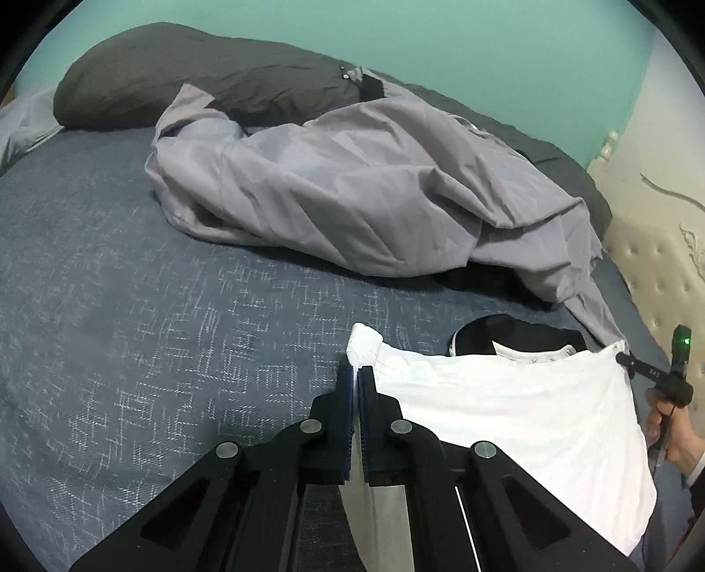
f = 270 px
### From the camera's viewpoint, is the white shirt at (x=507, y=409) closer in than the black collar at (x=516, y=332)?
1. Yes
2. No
1

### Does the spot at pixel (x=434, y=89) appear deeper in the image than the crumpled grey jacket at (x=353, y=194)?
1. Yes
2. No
1

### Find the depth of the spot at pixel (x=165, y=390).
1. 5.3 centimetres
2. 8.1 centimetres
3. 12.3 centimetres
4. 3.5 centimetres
3

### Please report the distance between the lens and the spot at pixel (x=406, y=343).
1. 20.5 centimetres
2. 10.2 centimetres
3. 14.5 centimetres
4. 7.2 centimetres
1

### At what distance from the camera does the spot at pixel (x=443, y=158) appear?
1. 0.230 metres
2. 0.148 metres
1

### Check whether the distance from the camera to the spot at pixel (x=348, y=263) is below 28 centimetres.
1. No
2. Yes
2

